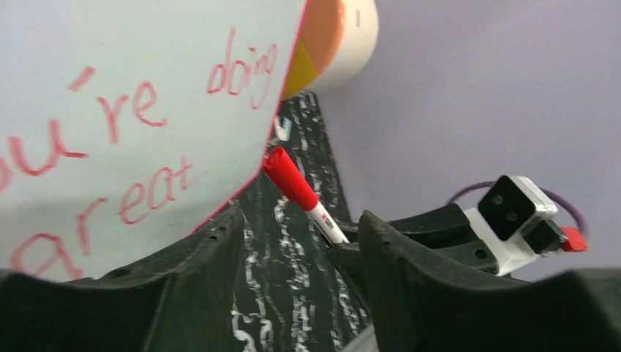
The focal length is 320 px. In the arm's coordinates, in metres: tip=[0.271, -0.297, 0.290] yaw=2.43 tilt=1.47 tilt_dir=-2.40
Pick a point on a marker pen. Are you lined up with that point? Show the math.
Marker pen: pixel (281, 170)
Spot straight below the gripper: (79, 291)
Error right in the image: about -0.014 m, ignoring height (the point only appears right of the landing spot because of the viewpoint)
Error up in the image: about 0.019 m
Image right, in the arm's axes = (cos(yaw), sin(yaw)) = (cos(2.43), sin(2.43)) = (-0.757, 0.653)
Image up, in the arm's axes = (-sin(yaw), cos(yaw)) = (-0.653, -0.757)
Move = error right * image right + error up * image up = -0.014 * (-0.757, 0.653) + 0.019 * (-0.653, -0.757) = (-0.002, -0.024) m
New position = tip + move = (0.271, -0.297) + (-0.002, -0.024) = (0.269, -0.321) m
Distance to move = sqrt((-0.002)^2 + (-0.024)^2) = 0.024 m
Lined up (within 0.02 m)? 0.024 >= 0.02, so no
